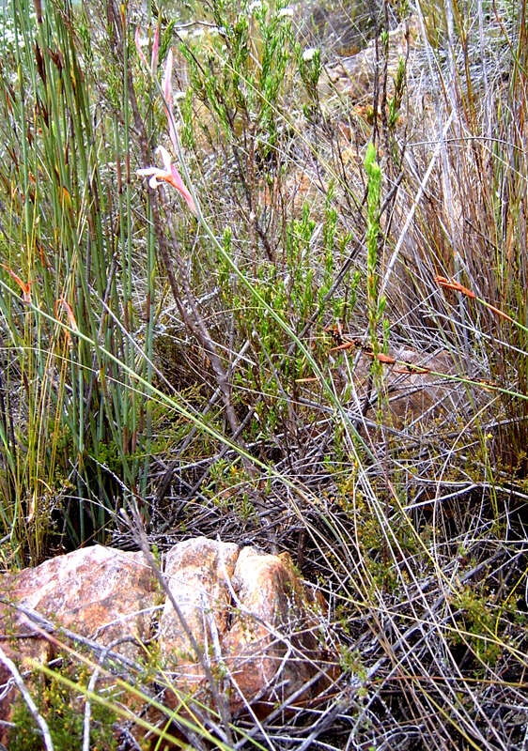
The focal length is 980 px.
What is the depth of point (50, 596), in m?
1.105
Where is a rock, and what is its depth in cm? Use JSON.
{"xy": [239, 624], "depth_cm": 107.3}
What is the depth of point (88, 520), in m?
1.380
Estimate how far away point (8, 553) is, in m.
1.240
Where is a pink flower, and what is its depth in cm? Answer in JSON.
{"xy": [168, 177], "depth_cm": 102.7}
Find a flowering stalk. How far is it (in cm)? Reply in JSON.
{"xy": [167, 106], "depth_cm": 101.7}
